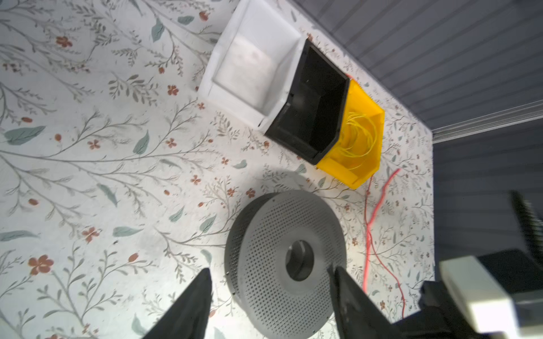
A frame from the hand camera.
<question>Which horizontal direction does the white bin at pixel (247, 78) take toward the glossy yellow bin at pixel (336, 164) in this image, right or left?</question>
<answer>right</answer>
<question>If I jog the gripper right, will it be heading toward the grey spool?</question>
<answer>Yes.</answer>
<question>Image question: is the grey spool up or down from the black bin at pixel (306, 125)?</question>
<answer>down</answer>
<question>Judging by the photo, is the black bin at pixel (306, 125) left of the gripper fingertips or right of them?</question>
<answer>right</answer>
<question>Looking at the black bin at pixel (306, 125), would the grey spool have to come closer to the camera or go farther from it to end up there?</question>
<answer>farther</answer>
